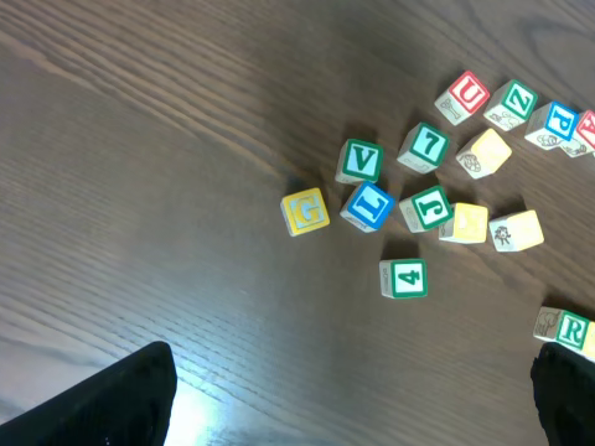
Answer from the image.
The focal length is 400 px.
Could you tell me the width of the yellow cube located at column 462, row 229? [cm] 3.4 cm, roughly.
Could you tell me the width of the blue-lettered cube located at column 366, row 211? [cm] 3.2 cm, roughly.
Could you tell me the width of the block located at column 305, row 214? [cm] 3.2 cm, roughly.
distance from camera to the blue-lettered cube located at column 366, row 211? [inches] Estimated at 12.6 in.
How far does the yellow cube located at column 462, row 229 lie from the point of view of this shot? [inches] 13.3 in or so.
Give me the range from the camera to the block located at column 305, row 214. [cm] About 31.0 cm.
